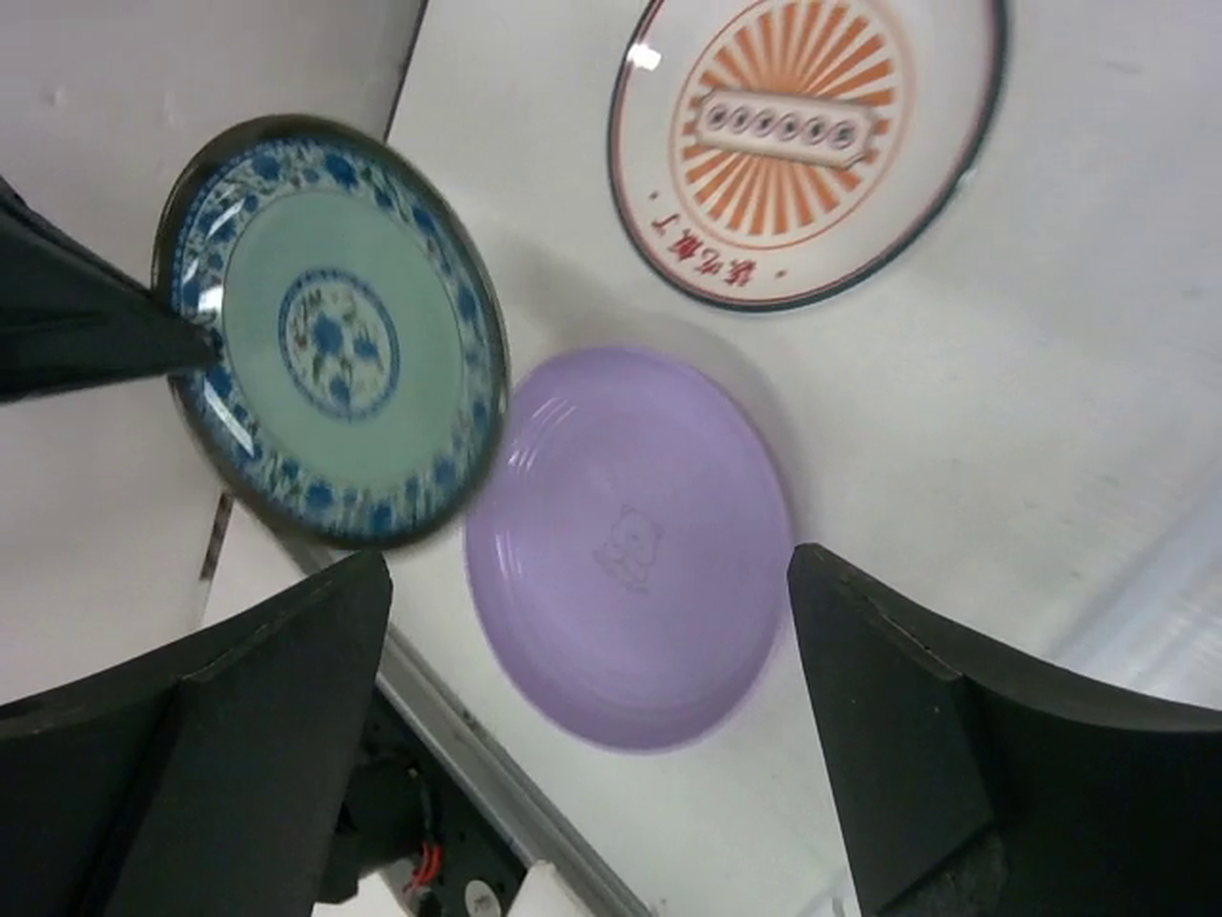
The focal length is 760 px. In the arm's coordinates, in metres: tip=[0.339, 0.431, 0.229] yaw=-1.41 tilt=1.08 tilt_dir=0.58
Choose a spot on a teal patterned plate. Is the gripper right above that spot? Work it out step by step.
Teal patterned plate: pixel (350, 405)
Spot straight below the gripper: (902, 529)
Offset right in the picture: about -0.146 m
Offset up in the picture: about 0.049 m
Picture right, in the arm's axes = (cos(yaw), sin(yaw)) = (cos(-1.41), sin(-1.41)) = (0.160, -0.987)
Picture up, in the arm's axes = (-sin(yaw), cos(yaw)) = (0.987, 0.160)
Move = offset right * picture right + offset up * picture up = -0.146 * (0.160, -0.987) + 0.049 * (0.987, 0.160) = (0.025, 0.152) m
Target = tip + move = (0.339, 0.431) + (0.025, 0.152) = (0.364, 0.583) m
Length of the move = sqrt(0.025^2 + 0.152^2) = 0.154 m
Lined up (within 0.02 m)? 0.154 >= 0.02, so no
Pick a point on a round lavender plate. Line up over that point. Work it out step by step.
Round lavender plate: pixel (631, 543)
Spot straight below the gripper: (902, 529)
Offset right in the picture: about -0.134 m
Offset up in the picture: about -0.008 m
Picture right, in the arm's axes = (cos(yaw), sin(yaw)) = (cos(-1.41), sin(-1.41)) = (0.160, -0.987)
Picture up, in the arm's axes = (-sin(yaw), cos(yaw)) = (0.987, 0.160)
Move = offset right * picture right + offset up * picture up = -0.134 * (0.160, -0.987) + (-0.008) * (0.987, 0.160) = (-0.029, 0.131) m
Target = tip + move = (0.339, 0.431) + (-0.029, 0.131) = (0.310, 0.562) m
Length of the move = sqrt((-0.029)^2 + 0.131^2) = 0.134 m
Lined up already (within 0.02 m)? 0.134 >= 0.02, so no
